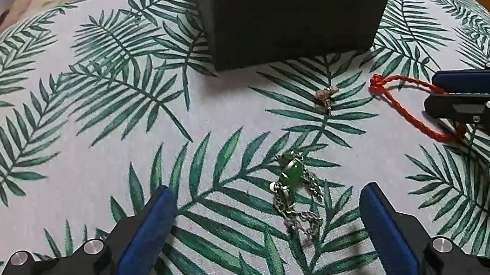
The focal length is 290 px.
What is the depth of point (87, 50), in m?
0.196
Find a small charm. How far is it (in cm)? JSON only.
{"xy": [296, 175], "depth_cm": 13.1}
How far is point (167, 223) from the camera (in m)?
0.106
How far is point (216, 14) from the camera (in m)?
0.153
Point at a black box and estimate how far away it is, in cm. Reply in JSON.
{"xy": [249, 28], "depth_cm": 16.8}
